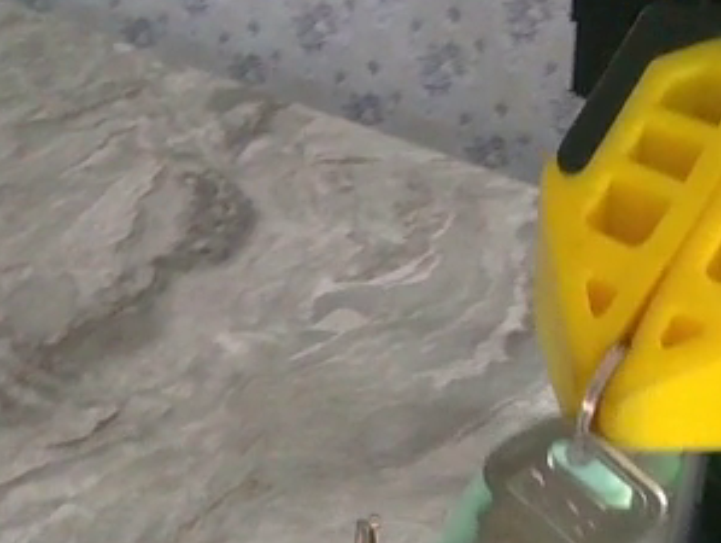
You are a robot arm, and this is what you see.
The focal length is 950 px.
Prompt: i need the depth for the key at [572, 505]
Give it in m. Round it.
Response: ~0.14 m.

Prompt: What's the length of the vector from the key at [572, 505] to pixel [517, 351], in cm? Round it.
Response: ~43 cm.

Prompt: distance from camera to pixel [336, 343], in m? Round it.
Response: ~0.54 m.

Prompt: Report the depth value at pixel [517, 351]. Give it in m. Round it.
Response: ~0.56 m.

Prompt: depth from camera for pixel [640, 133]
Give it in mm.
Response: ~148 mm.

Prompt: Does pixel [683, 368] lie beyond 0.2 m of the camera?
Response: No.

